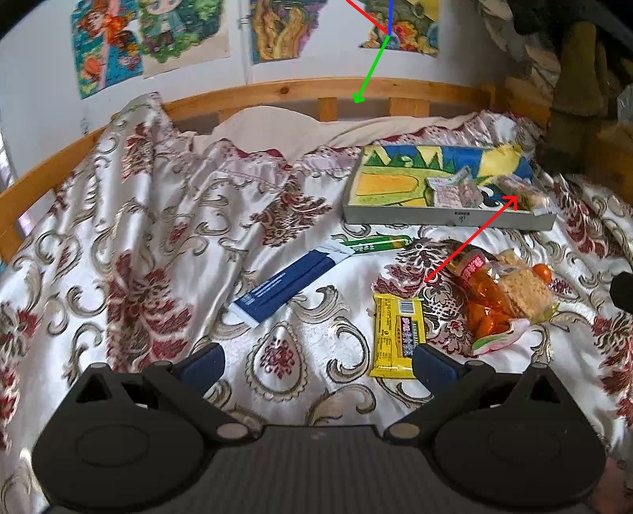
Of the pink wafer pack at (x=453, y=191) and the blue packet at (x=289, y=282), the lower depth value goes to the blue packet.
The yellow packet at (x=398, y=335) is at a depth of 11 inches.
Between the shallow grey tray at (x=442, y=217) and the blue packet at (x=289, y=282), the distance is 10 inches.
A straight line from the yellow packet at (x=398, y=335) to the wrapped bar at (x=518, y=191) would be 13 inches long.
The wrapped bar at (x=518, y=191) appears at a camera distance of 15 inches.
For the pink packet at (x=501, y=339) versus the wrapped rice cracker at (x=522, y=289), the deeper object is the wrapped rice cracker.
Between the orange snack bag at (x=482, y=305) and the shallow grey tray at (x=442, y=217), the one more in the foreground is the orange snack bag.
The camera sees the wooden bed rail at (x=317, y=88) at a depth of 25 inches.
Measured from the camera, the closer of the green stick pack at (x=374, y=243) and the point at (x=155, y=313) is the point at (x=155, y=313).
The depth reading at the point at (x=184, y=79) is 24 inches.
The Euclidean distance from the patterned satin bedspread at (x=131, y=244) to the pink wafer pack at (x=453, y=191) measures 20 inches.
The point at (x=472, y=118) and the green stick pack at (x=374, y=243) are 21 inches apart.
